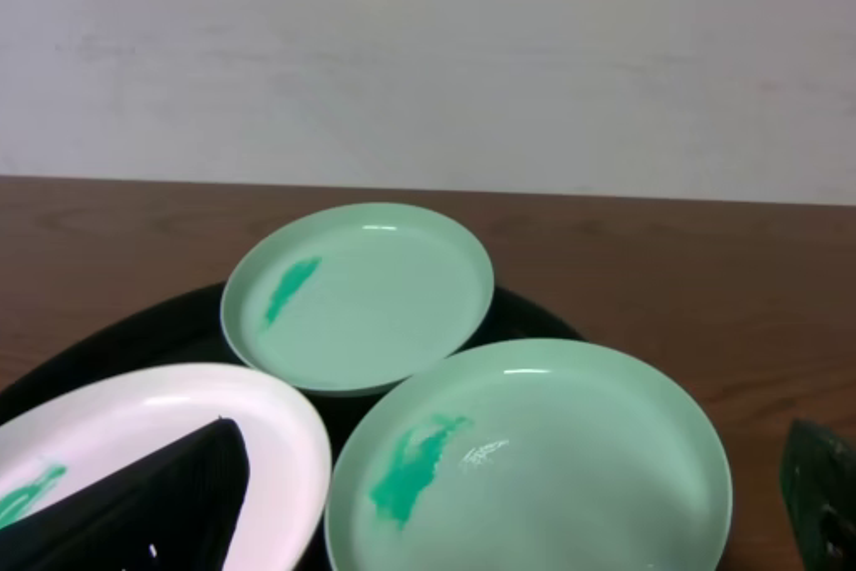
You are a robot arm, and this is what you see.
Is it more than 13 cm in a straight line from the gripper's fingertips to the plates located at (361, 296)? Yep
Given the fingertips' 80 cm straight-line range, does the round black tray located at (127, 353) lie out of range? Nope
